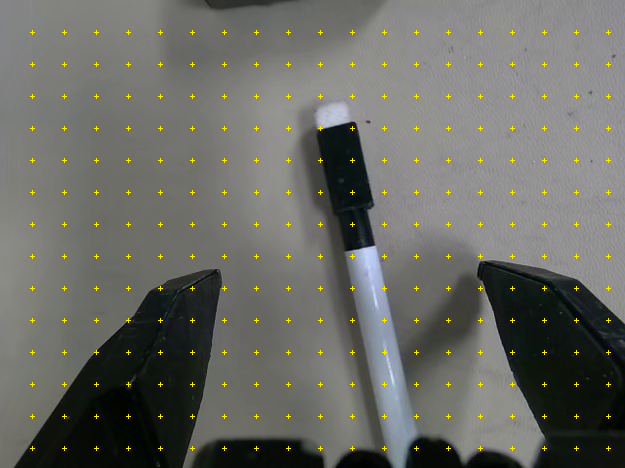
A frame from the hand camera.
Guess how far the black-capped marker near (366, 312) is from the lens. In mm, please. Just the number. 102
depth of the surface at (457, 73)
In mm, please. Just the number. 113
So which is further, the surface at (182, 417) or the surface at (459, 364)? surface at (459, 364)
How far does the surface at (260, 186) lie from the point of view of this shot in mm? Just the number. 115
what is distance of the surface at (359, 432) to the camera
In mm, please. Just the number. 108
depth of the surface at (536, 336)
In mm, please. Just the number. 78
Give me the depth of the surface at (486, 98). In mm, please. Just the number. 112
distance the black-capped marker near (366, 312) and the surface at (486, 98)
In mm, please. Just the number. 71
